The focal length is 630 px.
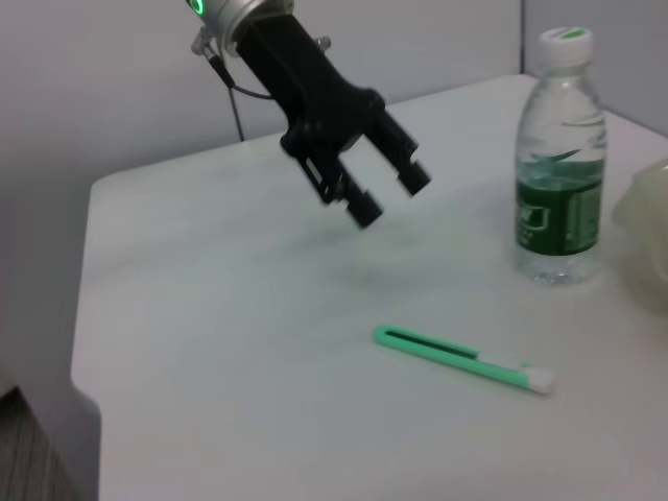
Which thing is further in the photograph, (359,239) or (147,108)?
(147,108)

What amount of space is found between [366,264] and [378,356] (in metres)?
0.119

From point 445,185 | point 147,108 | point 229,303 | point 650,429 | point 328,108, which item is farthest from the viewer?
point 147,108

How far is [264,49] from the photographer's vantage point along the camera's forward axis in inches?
17.10

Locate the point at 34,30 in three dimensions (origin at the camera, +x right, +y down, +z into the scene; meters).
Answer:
(-0.344, -0.249, 0.717)

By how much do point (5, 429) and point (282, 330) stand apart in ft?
4.146

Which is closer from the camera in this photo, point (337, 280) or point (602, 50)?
point (337, 280)

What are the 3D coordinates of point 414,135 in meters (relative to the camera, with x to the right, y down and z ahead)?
(0.090, -0.142, 0.769)

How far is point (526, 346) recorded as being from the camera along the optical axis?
0.428m

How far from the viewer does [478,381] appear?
40.6cm

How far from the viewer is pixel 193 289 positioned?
54.9cm

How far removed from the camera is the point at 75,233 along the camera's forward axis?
848 mm

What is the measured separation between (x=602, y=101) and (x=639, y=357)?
1.421 feet

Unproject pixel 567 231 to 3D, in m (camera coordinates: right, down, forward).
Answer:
(0.159, -0.015, 0.446)

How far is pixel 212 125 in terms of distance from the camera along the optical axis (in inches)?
32.62

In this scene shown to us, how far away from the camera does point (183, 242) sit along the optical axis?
0.623m

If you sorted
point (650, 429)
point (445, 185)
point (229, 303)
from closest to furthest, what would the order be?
1. point (650, 429)
2. point (229, 303)
3. point (445, 185)

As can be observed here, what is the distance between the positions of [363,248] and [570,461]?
0.268 metres

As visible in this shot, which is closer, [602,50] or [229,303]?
[229,303]

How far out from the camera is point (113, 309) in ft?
1.777

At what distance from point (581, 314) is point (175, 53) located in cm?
56.8

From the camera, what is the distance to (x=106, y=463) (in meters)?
0.394

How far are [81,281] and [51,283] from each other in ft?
1.072
